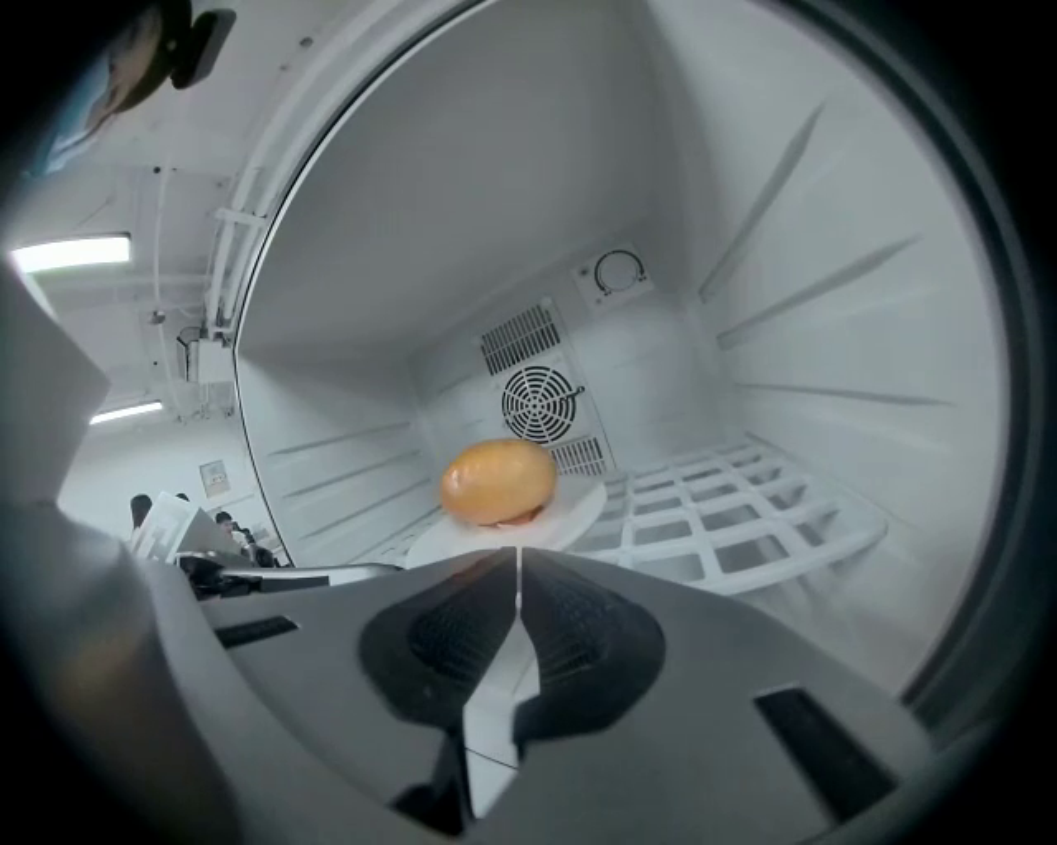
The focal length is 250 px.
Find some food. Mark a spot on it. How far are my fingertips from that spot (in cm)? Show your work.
Where the fingertips would meet: at (508, 543), depth ≈ 10.7 cm
Food: at (504, 482), depth ≈ 15.7 cm
Ahead = object depth − fingertip depth = 15.7 − 10.7 = 5.0 cm
Right of the fingertips ≈ -0.6 cm
Down from the fingertips ≈ -1.7 cm
Distance = √(ahead² + right² + down²) = √(5.0² + (-0.6)² + (-1.7)²) = 5.3 cm
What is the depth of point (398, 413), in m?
0.304
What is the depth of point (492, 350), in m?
0.270
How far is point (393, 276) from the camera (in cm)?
17.2
